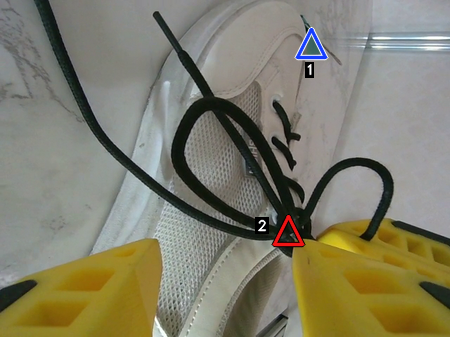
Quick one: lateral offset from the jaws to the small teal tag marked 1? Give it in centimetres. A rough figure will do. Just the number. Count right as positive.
+8
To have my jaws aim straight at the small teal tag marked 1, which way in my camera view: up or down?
up
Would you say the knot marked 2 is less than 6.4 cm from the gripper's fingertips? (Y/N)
Y
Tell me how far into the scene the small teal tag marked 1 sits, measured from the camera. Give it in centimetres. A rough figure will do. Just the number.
28
